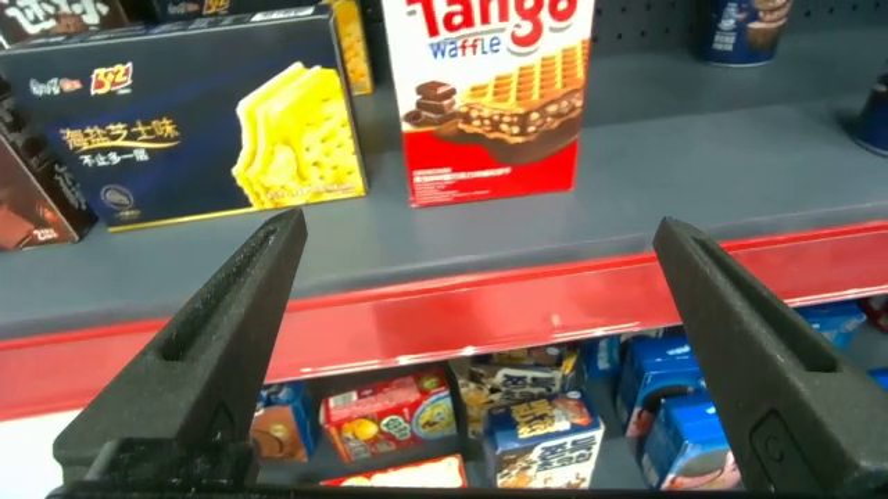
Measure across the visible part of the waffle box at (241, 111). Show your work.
True size ~ 17.0 cm
Edges: (48, 139), (348, 97)
Size in the image = sqrt((348 - 48)**2 + (139 - 97)**2) = 303 px
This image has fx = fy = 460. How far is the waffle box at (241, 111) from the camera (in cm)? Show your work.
Depth = focal length * true size / size in the image = 460 * 17.0 / 303 = 25.8 cm
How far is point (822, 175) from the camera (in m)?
0.274
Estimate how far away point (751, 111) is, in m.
0.348
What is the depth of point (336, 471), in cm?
59.5
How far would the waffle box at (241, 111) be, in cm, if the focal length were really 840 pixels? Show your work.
Depth = focal length * true size / size in the image = 840 * 17.0 / 303 = 47.1 cm
